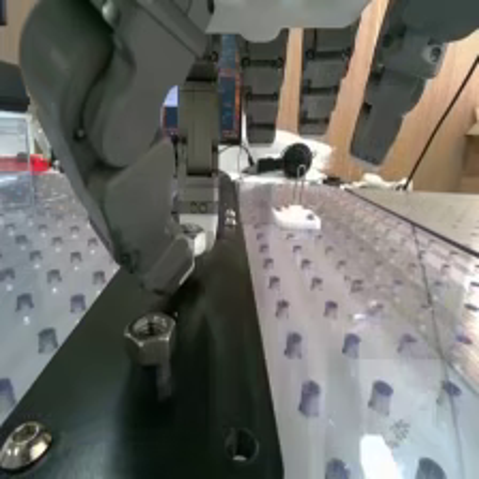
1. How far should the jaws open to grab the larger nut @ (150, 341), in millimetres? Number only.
13
